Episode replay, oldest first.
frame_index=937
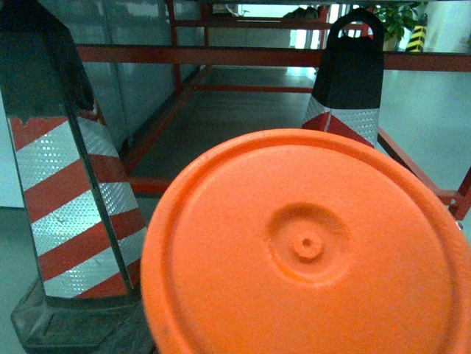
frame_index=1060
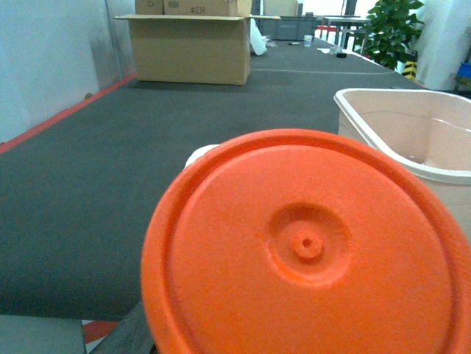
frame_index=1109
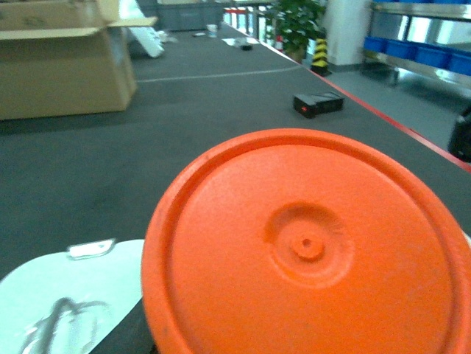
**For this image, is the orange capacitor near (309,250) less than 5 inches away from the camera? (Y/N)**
Y

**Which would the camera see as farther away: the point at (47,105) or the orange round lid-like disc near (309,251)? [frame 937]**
The point at (47,105) is more distant.

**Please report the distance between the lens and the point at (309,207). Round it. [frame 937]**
About 3 inches.

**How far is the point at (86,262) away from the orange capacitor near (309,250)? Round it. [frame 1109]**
Roughly 17 inches in a straight line.

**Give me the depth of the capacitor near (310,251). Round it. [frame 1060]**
Roughly 3 inches.

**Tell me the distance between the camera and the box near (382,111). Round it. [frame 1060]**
Close to 23 inches.

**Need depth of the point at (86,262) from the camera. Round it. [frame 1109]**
I'd estimate 17 inches.

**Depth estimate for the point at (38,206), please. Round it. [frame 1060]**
Depth: 19 inches.

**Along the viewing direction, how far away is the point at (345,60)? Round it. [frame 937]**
It's roughly 20 inches from the lens.

